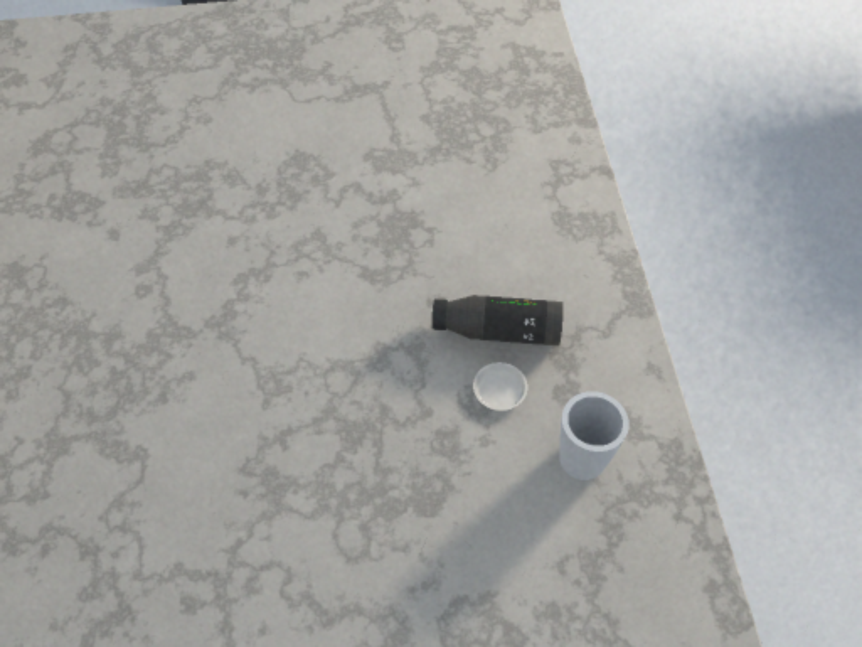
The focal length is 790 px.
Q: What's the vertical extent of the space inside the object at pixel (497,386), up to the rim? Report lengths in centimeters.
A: 0.6
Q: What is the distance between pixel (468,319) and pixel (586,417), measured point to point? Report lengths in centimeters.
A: 14.3
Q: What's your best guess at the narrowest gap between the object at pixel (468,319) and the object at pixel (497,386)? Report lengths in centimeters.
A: 2.1
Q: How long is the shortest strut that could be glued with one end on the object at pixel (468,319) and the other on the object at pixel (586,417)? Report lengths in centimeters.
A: 8.5
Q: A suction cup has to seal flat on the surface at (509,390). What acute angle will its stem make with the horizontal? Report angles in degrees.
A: 90
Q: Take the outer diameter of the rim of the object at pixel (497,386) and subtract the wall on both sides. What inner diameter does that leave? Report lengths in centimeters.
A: 4.6
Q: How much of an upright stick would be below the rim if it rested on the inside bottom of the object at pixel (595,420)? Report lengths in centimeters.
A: 7.2
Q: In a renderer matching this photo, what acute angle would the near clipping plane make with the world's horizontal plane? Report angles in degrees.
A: 33
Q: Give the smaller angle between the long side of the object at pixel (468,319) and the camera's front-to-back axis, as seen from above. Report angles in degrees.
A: 82
